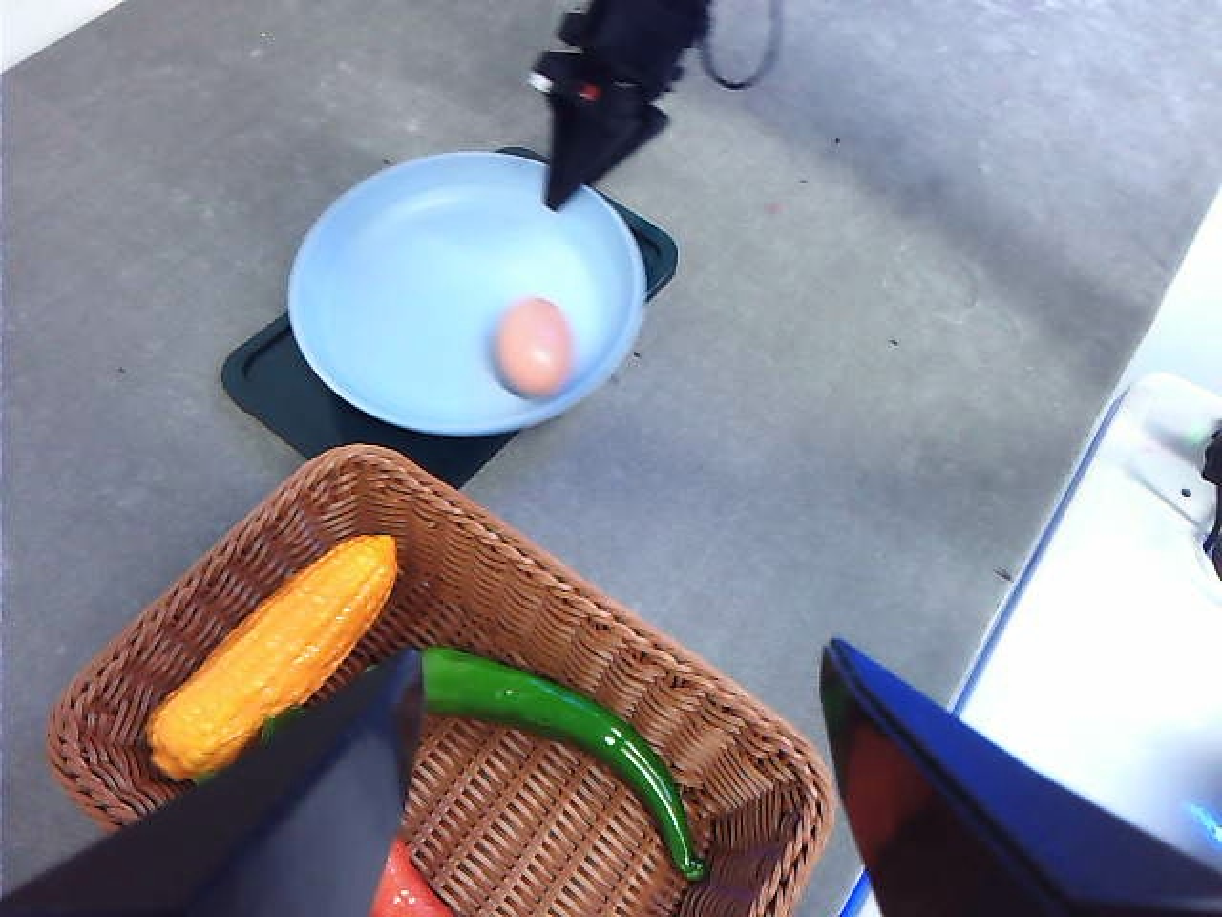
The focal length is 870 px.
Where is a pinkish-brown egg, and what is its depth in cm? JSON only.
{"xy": [537, 344], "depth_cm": 51.8}
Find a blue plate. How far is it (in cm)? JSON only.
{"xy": [411, 287], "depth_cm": 57.6}
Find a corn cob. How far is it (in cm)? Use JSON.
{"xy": [277, 652], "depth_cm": 39.4}
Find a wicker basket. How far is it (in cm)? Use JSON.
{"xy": [575, 612], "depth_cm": 41.0}
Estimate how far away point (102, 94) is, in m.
0.665
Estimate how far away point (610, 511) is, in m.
0.502
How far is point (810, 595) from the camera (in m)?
0.479
